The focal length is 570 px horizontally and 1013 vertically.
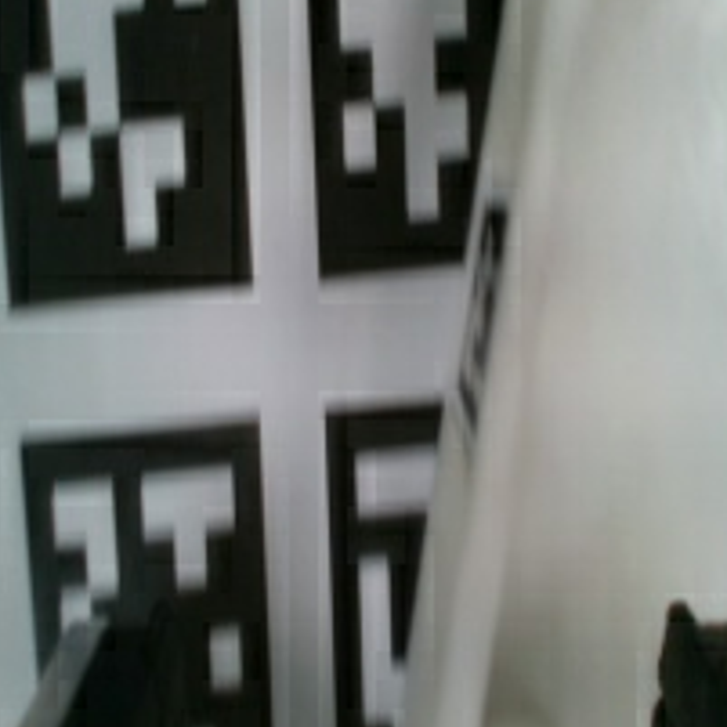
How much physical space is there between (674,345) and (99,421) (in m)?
0.116

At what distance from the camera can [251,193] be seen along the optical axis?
0.372 ft

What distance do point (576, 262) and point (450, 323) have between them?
0.026 meters

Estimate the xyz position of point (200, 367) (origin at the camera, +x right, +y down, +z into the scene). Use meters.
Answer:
(-0.033, 0.000, 0.117)

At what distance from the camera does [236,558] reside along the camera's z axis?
120mm

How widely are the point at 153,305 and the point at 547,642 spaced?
9.0 centimetres

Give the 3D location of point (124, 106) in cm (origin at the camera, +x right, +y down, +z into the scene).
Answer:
(-4.6, -2.8, 11.3)

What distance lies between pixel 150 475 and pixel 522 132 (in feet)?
0.277

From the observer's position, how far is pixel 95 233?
11.5 centimetres

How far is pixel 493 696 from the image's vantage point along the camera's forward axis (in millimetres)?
120

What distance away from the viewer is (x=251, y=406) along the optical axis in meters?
0.117

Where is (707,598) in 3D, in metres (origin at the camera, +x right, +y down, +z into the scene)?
(0.071, 0.027, 0.117)

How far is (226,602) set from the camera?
0.121m

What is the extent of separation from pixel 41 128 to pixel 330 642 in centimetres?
8.1

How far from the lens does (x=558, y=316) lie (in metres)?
0.113

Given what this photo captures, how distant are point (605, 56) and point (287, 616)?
3.52 inches

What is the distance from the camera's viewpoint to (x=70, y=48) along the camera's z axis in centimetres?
11.2

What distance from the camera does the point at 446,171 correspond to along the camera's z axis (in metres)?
0.112
